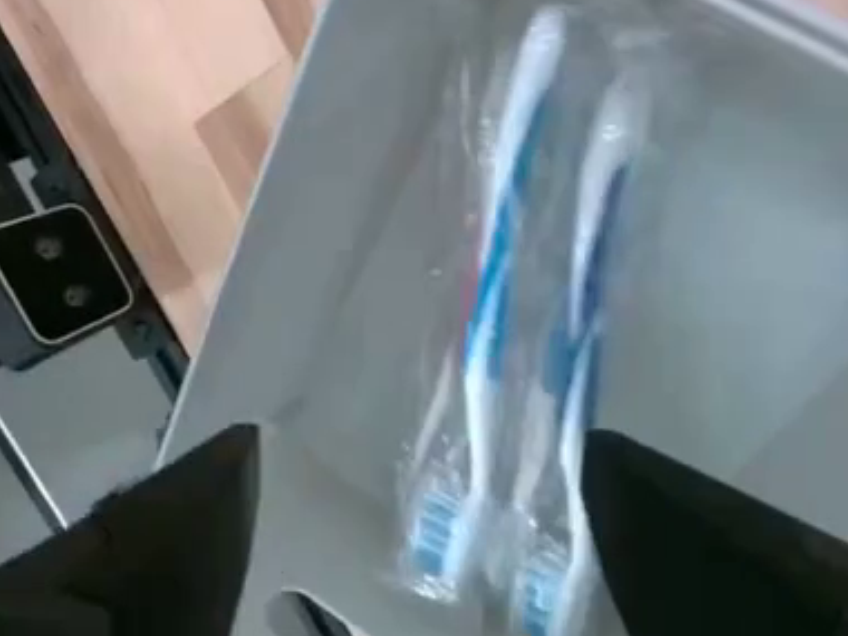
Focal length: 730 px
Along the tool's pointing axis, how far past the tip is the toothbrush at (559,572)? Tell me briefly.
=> Estimated 4.0 in.
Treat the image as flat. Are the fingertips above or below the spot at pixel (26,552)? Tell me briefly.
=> The fingertips appear above the spot at pixel (26,552) in the image.
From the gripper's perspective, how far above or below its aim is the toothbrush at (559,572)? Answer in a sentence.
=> Shift 4.1 in down to line up.
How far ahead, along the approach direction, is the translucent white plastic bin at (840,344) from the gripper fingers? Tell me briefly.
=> The translucent white plastic bin: 2.9 in.
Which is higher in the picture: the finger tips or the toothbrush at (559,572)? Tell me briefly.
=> The finger tips are higher in the picture.
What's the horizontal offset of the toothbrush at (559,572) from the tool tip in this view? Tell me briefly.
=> Probably 2.3 in to the right.
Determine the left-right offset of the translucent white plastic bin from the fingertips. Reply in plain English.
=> Roughly 4.4 in to the right for the translucent white plastic bin.
